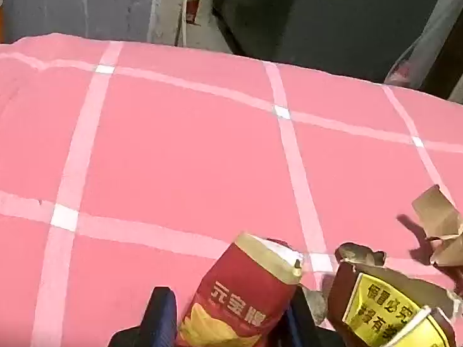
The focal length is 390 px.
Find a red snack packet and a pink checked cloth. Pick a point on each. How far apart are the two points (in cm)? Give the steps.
Red snack packet: at (244, 294), depth ≈ 10.6 cm
Pink checked cloth: at (5, 220), depth ≈ 12.2 cm
Difference across the image ≈ 8.5 cm
Depth difference = 12.2 − 10.6 = 1.6 cm
Distance = √(difference across the image² + depth difference²) = √(8.5² + 1.6²) = 8.6 cm
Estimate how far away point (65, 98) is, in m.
0.174
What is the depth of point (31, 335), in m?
0.103
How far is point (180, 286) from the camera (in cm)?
13.4
